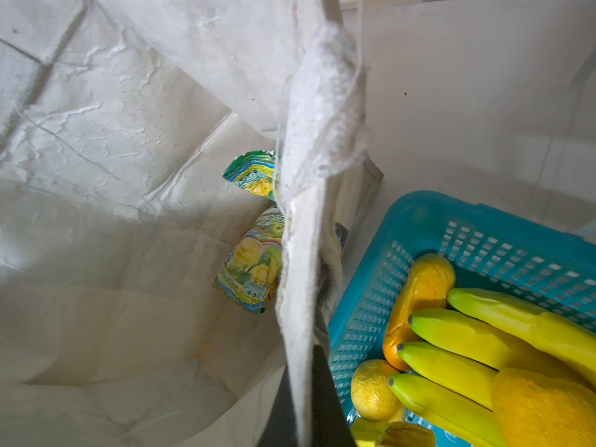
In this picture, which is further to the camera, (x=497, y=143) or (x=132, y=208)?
(x=497, y=143)

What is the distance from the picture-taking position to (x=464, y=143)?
0.32 metres

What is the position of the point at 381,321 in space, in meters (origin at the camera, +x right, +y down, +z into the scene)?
(0.096, 0.104, 0.285)

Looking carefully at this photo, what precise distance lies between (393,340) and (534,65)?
0.37 m

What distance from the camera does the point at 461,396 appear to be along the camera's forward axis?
0.22 m

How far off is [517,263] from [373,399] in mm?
173

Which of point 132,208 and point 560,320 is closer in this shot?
point 560,320

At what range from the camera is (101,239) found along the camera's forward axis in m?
0.26

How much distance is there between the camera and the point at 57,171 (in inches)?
8.28

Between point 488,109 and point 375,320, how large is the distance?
291 millimetres

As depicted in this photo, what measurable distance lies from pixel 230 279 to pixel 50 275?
0.528 feet

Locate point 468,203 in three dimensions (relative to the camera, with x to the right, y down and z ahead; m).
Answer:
(0.143, -0.016, 0.205)

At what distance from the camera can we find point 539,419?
0.16 metres

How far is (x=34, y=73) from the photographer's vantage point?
161mm

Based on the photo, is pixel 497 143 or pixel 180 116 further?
pixel 497 143

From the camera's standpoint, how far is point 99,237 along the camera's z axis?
0.26m

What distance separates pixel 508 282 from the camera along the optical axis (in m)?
0.24

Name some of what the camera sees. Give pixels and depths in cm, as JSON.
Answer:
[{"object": "cloth", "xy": [76, 155], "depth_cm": 21.0}]
